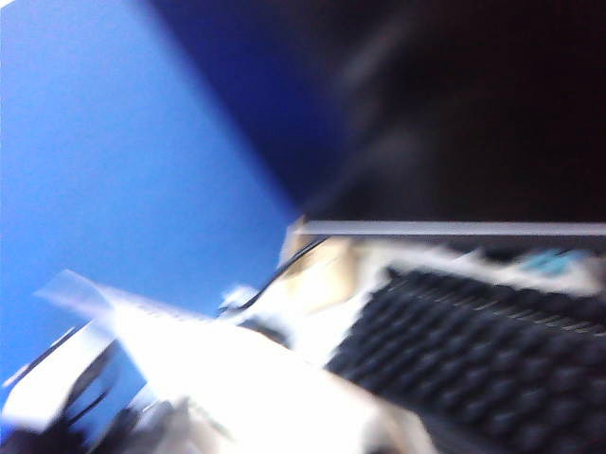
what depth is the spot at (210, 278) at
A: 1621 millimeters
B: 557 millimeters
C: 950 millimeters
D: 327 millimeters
B: 557 millimeters
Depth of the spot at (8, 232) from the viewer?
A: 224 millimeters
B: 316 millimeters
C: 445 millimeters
C: 445 millimeters
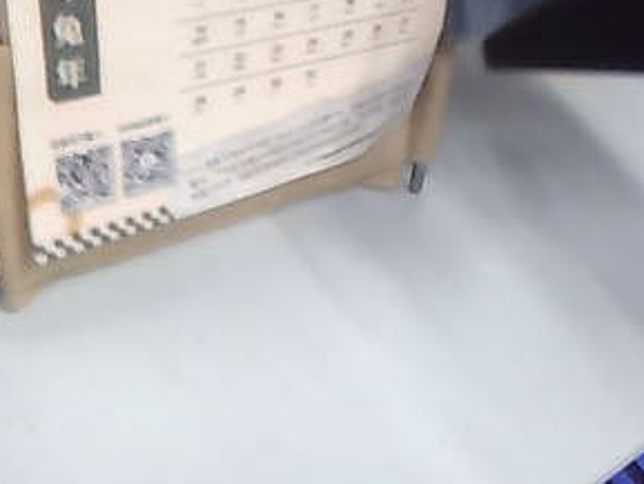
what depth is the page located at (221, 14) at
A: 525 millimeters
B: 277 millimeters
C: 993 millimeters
B: 277 millimeters
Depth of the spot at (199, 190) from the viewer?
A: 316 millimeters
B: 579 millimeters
A: 316 millimeters
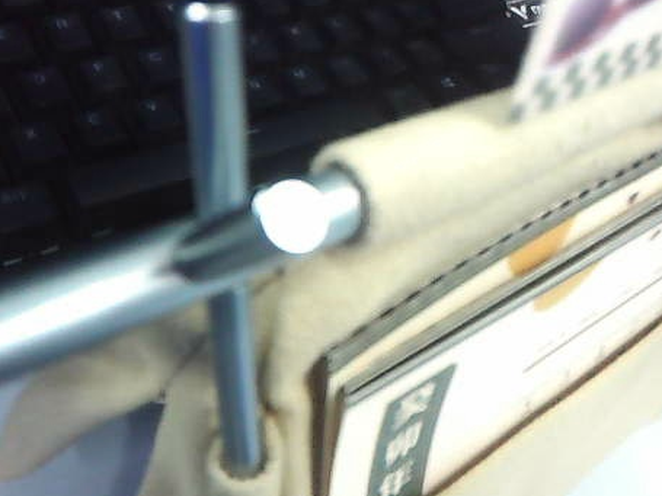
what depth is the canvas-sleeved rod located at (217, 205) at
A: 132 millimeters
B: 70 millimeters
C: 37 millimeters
B: 70 millimeters
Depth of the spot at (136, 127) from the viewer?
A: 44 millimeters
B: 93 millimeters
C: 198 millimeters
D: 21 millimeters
C: 198 millimeters
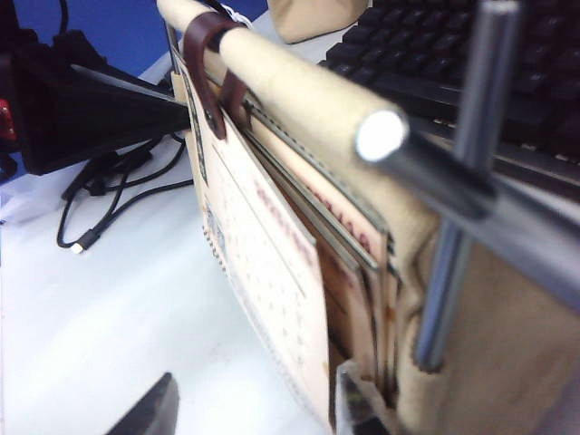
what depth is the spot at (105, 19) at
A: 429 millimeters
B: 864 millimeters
A: 429 millimeters
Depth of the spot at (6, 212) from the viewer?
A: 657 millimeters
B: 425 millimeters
B: 425 millimeters
